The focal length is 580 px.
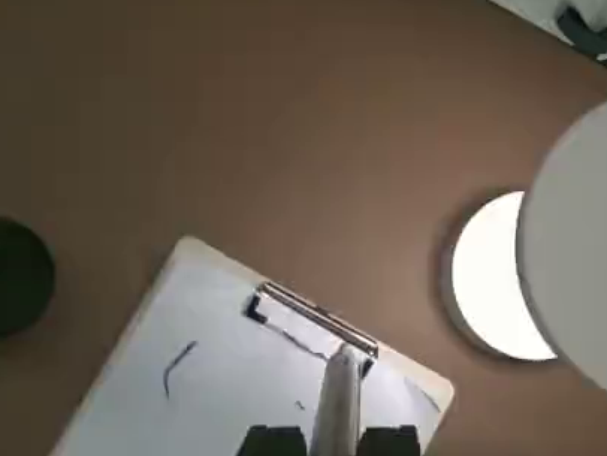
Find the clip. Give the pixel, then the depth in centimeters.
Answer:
(313, 316), 40.2 centimeters

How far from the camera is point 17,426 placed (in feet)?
1.30

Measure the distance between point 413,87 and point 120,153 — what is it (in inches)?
8.51

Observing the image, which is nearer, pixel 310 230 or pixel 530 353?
pixel 530 353

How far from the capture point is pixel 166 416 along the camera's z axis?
0.39 meters

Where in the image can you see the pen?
(332,425)

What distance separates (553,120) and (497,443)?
247 mm

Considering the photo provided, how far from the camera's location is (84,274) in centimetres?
41.2

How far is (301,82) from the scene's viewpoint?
436 millimetres

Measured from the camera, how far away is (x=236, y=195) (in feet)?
1.38

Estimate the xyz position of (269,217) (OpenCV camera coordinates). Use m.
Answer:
(-0.023, -0.007, 0.419)

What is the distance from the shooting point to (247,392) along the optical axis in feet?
1.30

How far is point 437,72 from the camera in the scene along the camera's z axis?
0.44 metres

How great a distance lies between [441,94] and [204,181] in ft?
0.61

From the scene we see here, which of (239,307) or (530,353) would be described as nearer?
(530,353)

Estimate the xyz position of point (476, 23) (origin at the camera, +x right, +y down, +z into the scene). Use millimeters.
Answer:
(133, -157, 445)

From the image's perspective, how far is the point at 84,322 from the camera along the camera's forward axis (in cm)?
40.6

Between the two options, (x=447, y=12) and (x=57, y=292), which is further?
(x=447, y=12)

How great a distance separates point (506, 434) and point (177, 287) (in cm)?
25.5
